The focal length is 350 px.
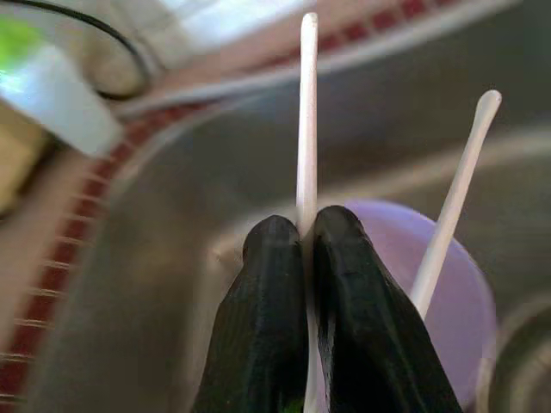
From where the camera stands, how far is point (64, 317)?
0.688ft

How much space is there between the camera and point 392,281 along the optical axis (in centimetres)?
6.6

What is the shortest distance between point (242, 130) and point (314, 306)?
0.659 ft

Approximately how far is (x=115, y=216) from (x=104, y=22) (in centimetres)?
16.3

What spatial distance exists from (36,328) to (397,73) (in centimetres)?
26.9

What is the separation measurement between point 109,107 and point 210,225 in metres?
0.135

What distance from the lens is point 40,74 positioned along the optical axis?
0.729 feet

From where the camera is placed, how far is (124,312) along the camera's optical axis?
248 millimetres

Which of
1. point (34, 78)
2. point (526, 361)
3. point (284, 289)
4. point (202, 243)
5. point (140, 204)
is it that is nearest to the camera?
point (284, 289)

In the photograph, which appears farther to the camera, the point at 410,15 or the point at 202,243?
the point at 202,243

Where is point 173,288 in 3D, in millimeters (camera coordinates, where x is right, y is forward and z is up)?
(-87, 299, -74)

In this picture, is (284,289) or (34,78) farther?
(34,78)

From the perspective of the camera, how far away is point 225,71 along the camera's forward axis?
0.283 m

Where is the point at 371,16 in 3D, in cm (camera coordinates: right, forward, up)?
(6.9, 24.4, 13.3)

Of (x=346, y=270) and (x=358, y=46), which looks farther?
(x=358, y=46)

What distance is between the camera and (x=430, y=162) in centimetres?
28.4

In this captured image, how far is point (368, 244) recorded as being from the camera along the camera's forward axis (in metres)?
0.075

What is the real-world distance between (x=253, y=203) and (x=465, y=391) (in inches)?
8.07

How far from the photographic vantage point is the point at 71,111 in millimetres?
244

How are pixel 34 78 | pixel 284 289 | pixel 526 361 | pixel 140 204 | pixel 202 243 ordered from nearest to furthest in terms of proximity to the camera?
1. pixel 284 289
2. pixel 526 361
3. pixel 34 78
4. pixel 140 204
5. pixel 202 243

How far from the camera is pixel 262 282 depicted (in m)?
0.065

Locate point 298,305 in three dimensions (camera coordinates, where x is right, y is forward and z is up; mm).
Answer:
(4, 62, -18)

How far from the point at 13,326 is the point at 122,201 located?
10.5 centimetres
